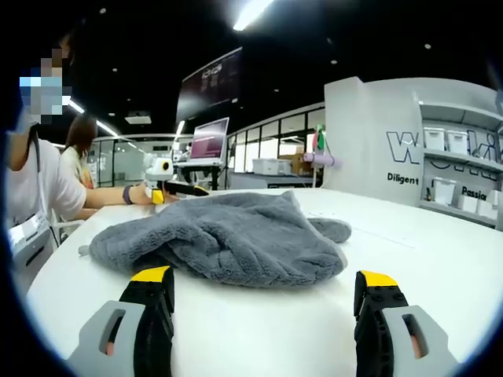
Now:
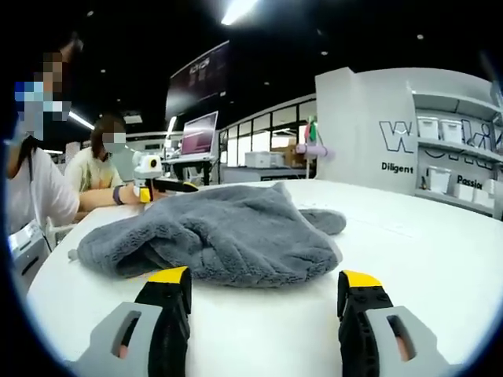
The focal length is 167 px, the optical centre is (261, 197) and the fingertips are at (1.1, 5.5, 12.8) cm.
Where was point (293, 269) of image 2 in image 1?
[303, 272]
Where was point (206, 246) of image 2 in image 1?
[224, 248]
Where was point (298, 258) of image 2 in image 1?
[307, 262]
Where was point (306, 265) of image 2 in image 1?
[314, 269]
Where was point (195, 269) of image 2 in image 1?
[212, 269]
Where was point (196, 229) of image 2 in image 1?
[214, 233]
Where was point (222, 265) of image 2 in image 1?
[238, 266]
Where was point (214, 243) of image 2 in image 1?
[232, 247]
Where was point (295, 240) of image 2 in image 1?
[304, 246]
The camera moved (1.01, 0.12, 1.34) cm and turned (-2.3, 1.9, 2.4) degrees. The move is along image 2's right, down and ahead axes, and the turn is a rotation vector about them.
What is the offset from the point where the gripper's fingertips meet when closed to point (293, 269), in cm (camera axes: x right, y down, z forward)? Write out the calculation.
Same point in image 1: (303, 272)
Lens distortion: small
Without the rotation = (303, 272) rotated by (2.3, -1.9, -2.4) degrees = (299, 262)
Parallax in y = 262 - 269 = -7 px, too small to triangulate
Depth ≈ 13.9 cm
Right of the camera ≈ 2.9 cm
Down from the camera ≈ 6.6 cm
Offset = (right, down, depth) - fingertips = (2.9, 6.6, 13.9) - (1.1, 5.5, 12.8) = (1.8, 1.1, 1.1) cm
If I closed now, would that point be between the fingertips? maybe
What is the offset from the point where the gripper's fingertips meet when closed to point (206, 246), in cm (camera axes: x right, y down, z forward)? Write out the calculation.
Same point in image 1: (224, 248)
Lens distortion: too large to triangulate
Depth ≈ 14.4 cm
Right of the camera ≈ -5.2 cm
Down from the camera ≈ 4.6 cm
Offset = (right, down, depth) - fingertips = (-5.2, 4.6, 14.4) - (1.1, 5.5, 12.8) = (-6.3, -0.9, 1.6) cm
If I closed now, would that point be between the fingertips? no
